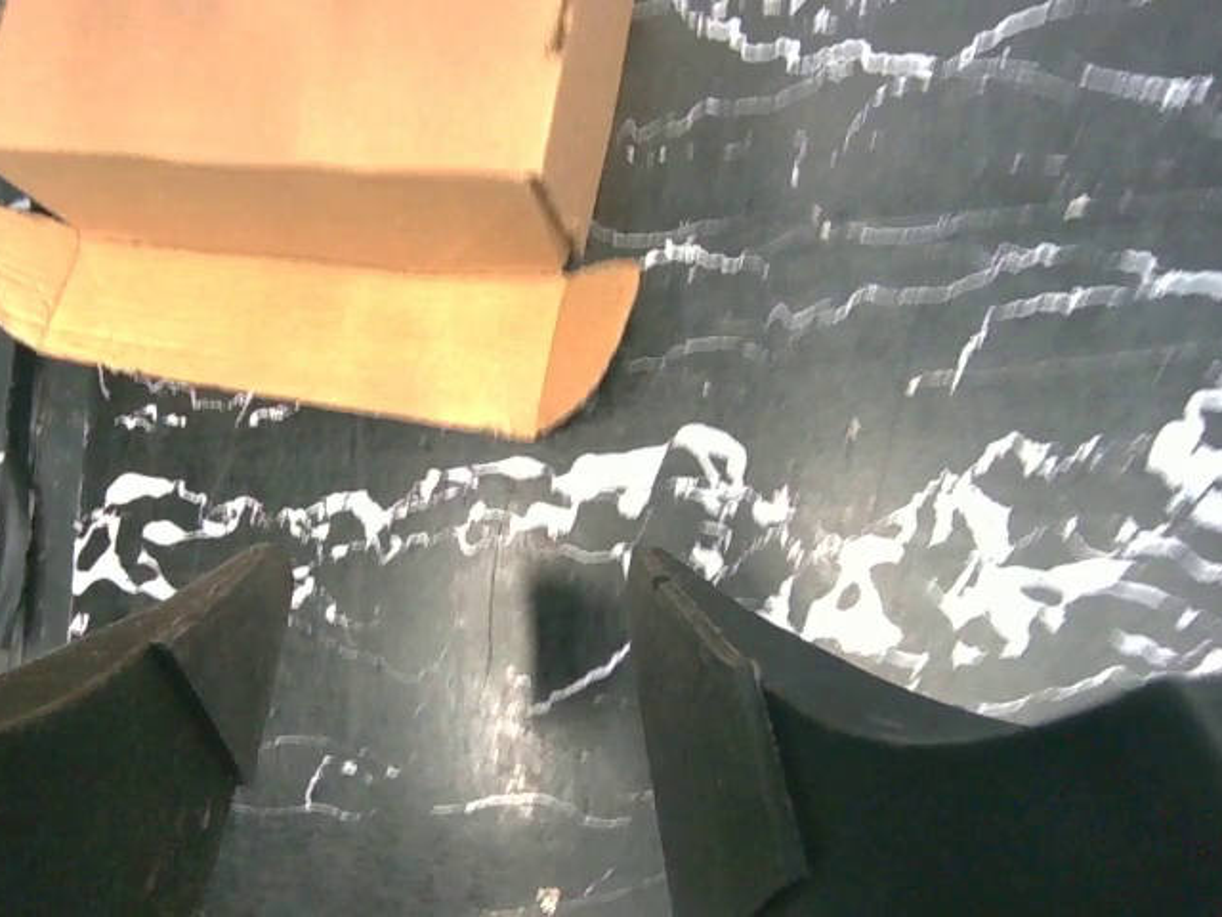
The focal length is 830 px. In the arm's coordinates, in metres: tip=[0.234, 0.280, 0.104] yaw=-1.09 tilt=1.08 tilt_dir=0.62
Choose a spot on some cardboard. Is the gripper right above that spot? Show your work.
Cardboard: at (312, 163)
Spot straight below the gripper: (541, 585)
Gap right in the picture ≈ -0.045 m
Gap up in the picture ≈ 0.102 m
Picture right, in the arm's axes = (cos(yaw), sin(yaw)) = (cos(-1.09), sin(-1.09)) = (0.462, -0.887)
Picture up, in the arm's axes = (-sin(yaw), cos(yaw)) = (0.887, 0.462)
Move = gap right × picture right + gap up × picture up = -0.045 × (0.462, -0.887) + 0.102 × (0.887, 0.462) = (0.070, 0.087) m
New position = tip + move = (0.234, 0.280) + (0.070, 0.087) = (0.304, 0.367) m
Length of the move = √(0.070² + 0.087²) = 0.112 m
Lined up (within 0.02 m)? 0.112 ≥ 0.02, so no
